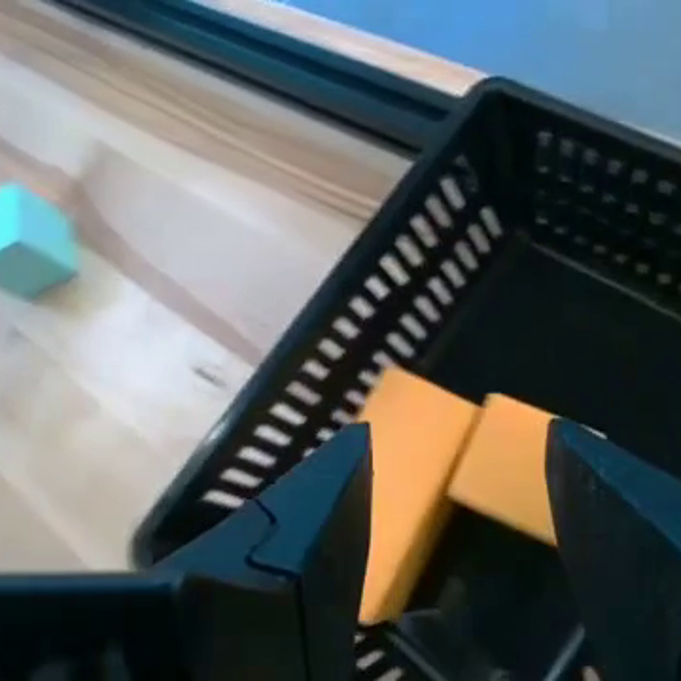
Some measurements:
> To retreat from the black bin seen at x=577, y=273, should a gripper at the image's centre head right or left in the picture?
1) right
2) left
2
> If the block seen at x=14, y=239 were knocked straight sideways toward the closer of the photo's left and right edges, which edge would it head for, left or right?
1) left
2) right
1
